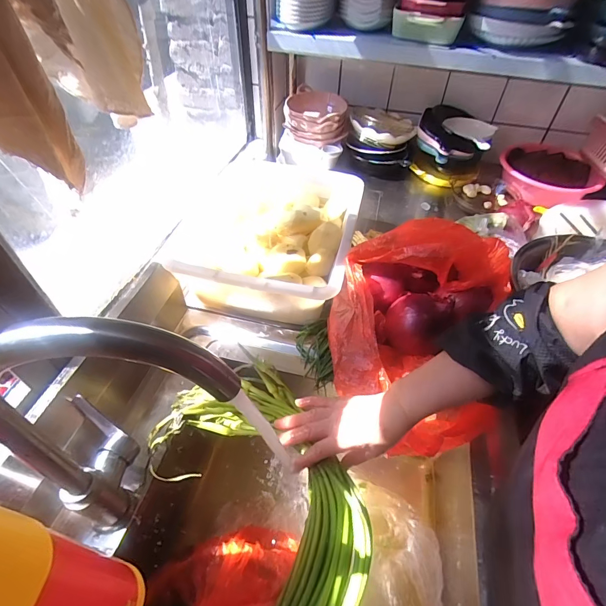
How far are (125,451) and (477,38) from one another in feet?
2.867

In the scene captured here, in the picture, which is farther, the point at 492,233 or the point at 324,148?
the point at 324,148

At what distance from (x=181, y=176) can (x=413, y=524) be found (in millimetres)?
1212

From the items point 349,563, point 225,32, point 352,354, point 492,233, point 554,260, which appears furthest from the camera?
point 225,32

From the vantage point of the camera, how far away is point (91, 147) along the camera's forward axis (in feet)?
1.627

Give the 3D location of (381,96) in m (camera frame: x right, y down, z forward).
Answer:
(0.233, -0.618, 1.064)

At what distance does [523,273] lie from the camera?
0.560 metres

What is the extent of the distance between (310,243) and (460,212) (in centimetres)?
43.5

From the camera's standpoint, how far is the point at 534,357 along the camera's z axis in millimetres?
348

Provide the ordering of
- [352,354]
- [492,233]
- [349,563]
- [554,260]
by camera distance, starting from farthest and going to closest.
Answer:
[492,233] → [554,260] → [352,354] → [349,563]

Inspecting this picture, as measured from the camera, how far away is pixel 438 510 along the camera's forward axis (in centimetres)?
58.4

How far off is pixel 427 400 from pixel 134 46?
0.561 meters

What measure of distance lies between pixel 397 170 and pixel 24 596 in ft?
3.204

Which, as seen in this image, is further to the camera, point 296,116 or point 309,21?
point 296,116

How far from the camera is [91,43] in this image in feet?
1.340

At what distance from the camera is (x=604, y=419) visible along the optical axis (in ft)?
0.662

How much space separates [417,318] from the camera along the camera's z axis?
52.8cm

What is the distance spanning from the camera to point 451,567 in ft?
1.592

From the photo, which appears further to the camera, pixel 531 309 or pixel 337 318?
pixel 337 318

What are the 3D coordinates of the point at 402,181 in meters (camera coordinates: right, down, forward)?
(0.266, -0.324, 0.951)

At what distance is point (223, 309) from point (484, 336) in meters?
0.427

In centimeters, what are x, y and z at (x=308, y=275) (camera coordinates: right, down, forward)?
(1.0, -4.7, 60.0)

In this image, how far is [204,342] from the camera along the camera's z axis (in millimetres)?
611
